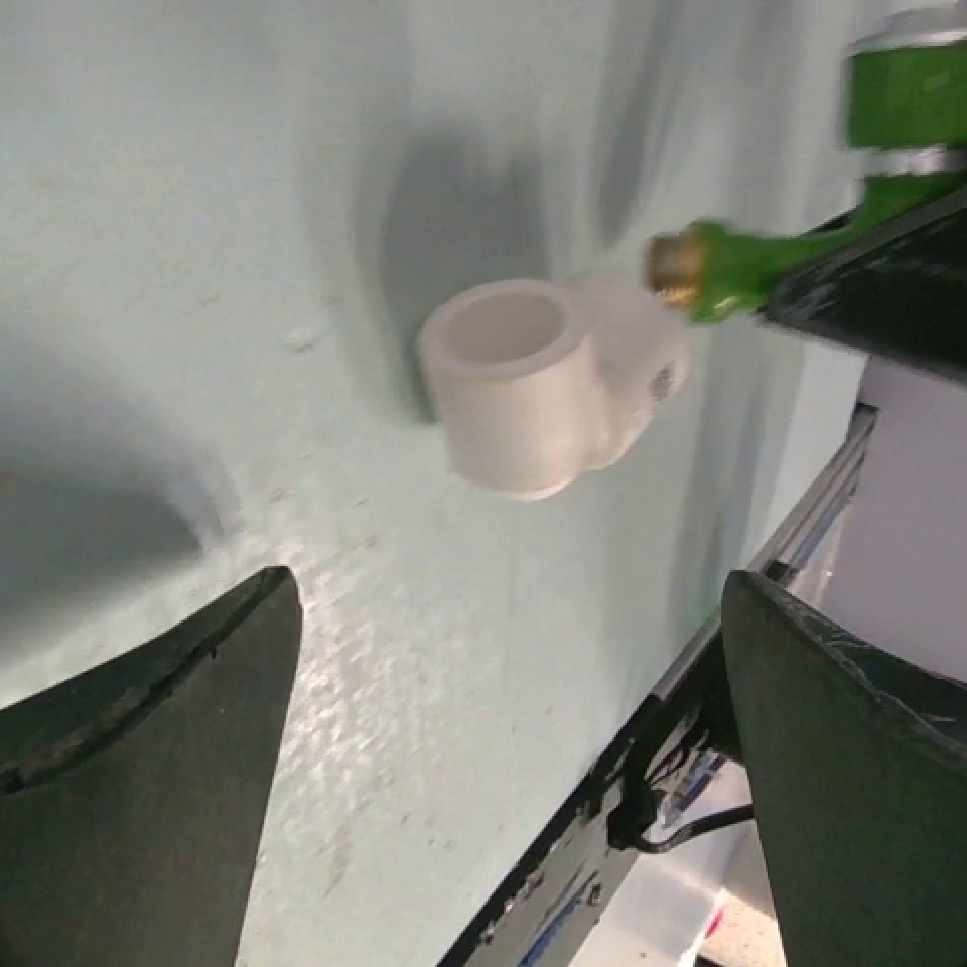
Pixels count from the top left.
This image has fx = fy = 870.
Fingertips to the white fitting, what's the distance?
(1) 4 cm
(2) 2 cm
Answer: 1
